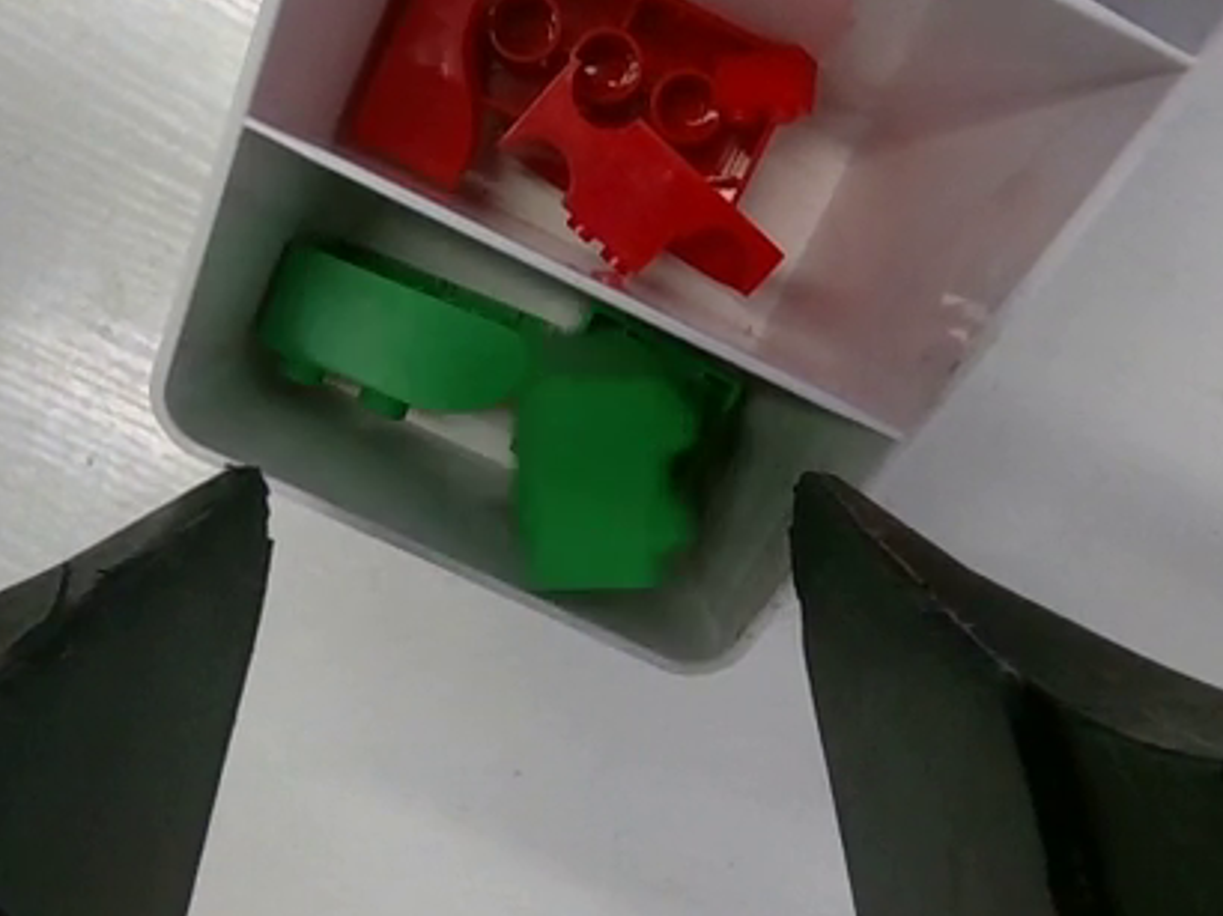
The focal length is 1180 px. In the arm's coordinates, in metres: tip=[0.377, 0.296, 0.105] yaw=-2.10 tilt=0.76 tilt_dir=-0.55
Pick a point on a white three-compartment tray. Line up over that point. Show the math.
White three-compartment tray: at (371, 490)
Where the gripper would land: (530, 454)
Gap right in the image ≈ -0.025 m
Gap up in the image ≈ -0.007 m
Image right, in the arm's axes = (cos(yaw), sin(yaw)) = (cos(-2.10), sin(-2.10)) = (-0.505, -0.863)
Image up, in the arm's axes = (-sin(yaw), cos(yaw)) = (0.863, -0.505)
Move = gap right × image right + gap up × image up = -0.025 × (-0.505, -0.863) + (-0.007) × (0.863, -0.505) = (0.007, 0.025) m
New position = tip + move = (0.377, 0.296) + (0.007, 0.025) = (0.384, 0.321) m
Length of the move = √(0.007² + 0.025²) = 0.026 m
Already lined up (within 0.02 m)? 0.026 ≥ 0.02, so no
